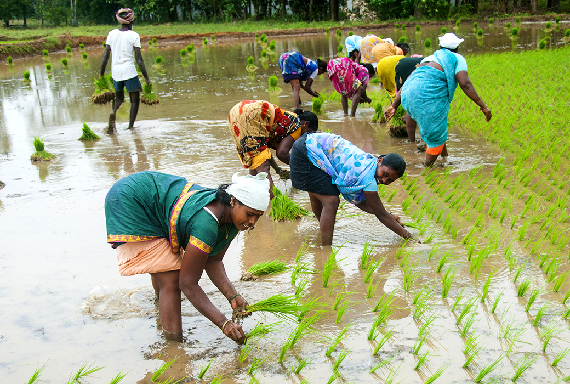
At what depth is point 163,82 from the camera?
12008 millimetres

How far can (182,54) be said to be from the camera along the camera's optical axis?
674 inches

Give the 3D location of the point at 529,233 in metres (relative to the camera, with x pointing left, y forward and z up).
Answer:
(-1.86, 3.64, -0.31)

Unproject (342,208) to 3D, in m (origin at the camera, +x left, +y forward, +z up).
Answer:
(-0.54, 4.46, -0.15)

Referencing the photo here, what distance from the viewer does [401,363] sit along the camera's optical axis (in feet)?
7.81

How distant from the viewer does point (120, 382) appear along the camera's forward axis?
2391 millimetres

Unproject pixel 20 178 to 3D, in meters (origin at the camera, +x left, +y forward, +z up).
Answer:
(3.06, 5.54, 0.15)

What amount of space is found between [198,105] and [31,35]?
72.3 ft

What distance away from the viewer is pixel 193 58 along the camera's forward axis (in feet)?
57.1

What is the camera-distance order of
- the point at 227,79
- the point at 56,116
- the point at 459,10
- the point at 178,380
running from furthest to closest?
1. the point at 459,10
2. the point at 227,79
3. the point at 56,116
4. the point at 178,380

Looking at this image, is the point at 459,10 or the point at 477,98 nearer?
the point at 477,98

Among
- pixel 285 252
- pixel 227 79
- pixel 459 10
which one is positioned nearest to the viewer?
pixel 285 252

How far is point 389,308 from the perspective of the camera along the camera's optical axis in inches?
111

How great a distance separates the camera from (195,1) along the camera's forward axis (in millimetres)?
33531

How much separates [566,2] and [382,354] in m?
28.9

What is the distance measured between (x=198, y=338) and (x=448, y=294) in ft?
5.03

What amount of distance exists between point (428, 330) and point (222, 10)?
106 ft

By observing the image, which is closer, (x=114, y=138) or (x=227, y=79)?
(x=114, y=138)

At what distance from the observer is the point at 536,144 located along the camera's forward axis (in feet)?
18.0

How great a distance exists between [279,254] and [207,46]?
20.4 meters

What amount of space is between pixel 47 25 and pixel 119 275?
39424mm

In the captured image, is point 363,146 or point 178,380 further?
point 363,146

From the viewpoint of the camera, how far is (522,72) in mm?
9000
